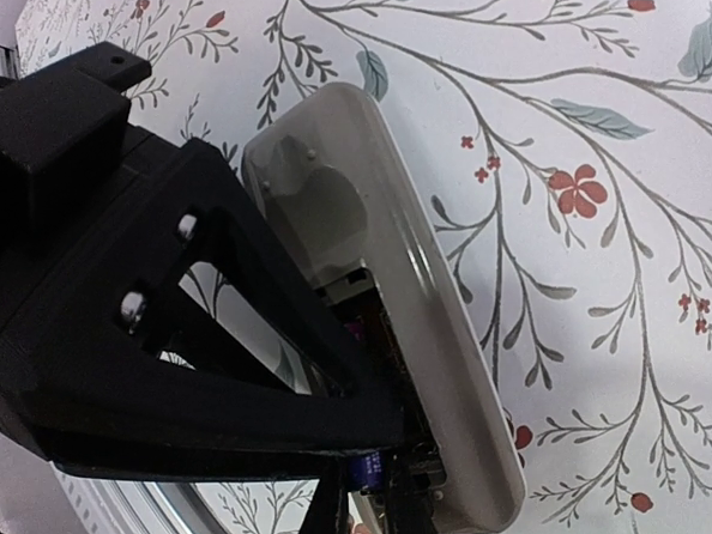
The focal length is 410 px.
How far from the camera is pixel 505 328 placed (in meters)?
0.105

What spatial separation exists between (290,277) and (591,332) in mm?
78

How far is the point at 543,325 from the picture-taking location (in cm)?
10.0

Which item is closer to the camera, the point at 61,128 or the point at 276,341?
the point at 61,128

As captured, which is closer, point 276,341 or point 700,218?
point 700,218

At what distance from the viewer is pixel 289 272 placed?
0.088 metres

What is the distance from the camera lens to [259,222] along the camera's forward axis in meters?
0.087

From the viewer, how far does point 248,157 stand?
0.377ft

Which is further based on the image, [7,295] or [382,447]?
[382,447]

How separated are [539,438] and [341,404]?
0.061m

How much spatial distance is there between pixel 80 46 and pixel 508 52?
28.5 cm

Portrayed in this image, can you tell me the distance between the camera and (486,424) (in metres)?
0.088

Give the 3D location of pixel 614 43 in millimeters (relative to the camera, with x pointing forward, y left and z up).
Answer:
(90, -75, 65)

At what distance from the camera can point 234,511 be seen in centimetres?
14.6

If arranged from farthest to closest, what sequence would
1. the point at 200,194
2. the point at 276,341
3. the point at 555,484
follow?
the point at 276,341 → the point at 555,484 → the point at 200,194

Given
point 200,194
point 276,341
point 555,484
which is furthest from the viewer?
point 276,341

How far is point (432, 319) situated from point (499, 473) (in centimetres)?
4.2

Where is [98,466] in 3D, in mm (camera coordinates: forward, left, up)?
(71, 58, -45)

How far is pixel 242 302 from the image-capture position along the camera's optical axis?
14.2 cm

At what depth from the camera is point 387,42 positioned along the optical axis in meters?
0.120

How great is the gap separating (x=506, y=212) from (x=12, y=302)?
11.0 centimetres

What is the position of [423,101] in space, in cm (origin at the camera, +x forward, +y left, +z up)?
(11.5, -2.0, 5.0)

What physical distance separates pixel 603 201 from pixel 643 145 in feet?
0.067
